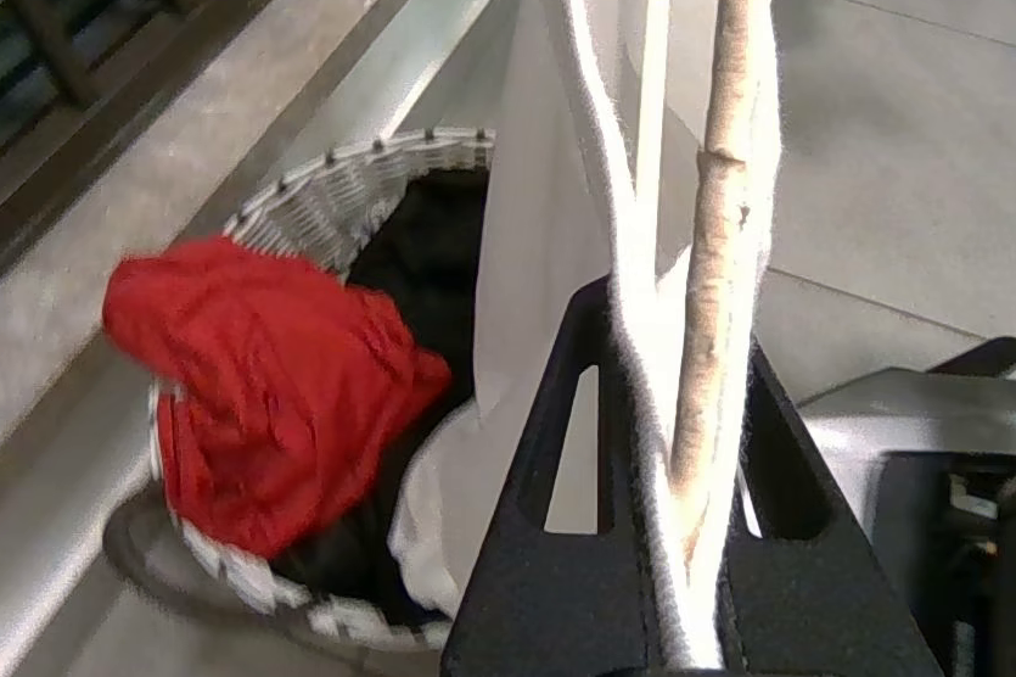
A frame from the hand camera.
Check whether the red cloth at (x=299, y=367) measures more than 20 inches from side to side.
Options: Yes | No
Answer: No
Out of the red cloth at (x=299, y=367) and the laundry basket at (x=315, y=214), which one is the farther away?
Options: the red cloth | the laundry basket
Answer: the laundry basket
